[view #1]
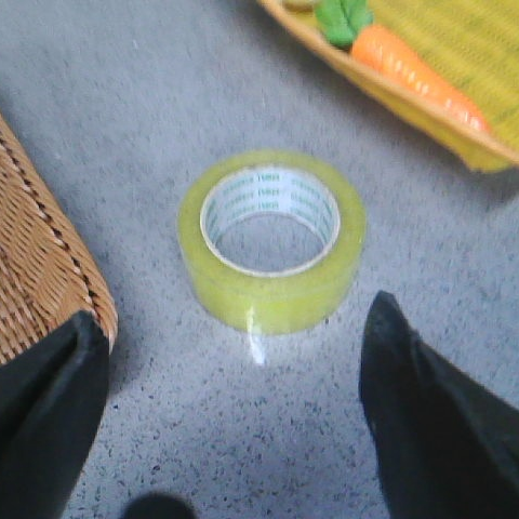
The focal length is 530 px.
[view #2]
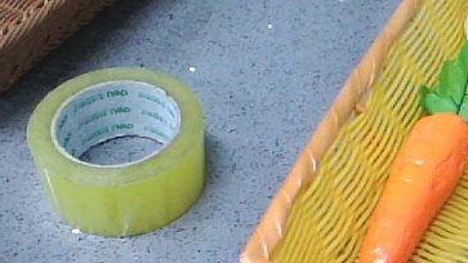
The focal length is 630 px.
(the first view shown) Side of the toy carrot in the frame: right.
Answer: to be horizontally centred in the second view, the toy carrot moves left.
